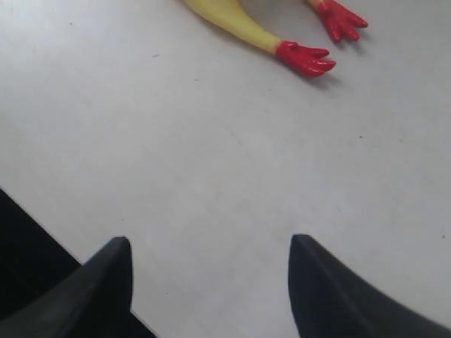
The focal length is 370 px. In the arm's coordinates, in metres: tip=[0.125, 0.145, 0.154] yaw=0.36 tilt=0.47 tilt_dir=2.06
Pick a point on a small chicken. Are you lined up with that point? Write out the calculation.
Small chicken: at (227, 14)
Going straight down, the gripper lands at: (219, 227)
Offset right in the image ~ 0.005 m
Offset up in the image ~ 0.171 m
Image right, in the arm's axes = (cos(yaw), sin(yaw)) = (cos(0.36), sin(0.36)) = (0.936, 0.352)
Image up, in the arm's axes = (-sin(yaw), cos(yaw)) = (-0.352, 0.936)
Move = offset right * image right + offset up * image up = 0.005 * (0.936, 0.352) + 0.171 * (-0.352, 0.936) = (-0.056, 0.162) m
Target = tip + move = (0.125, 0.145) + (-0.056, 0.162) = (0.069, 0.307) m
Length of the move = sqrt((-0.056)**2 + 0.162**2) = 0.171 m
Lined up (within 0.02 m)? 0.171 >= 0.02, so no
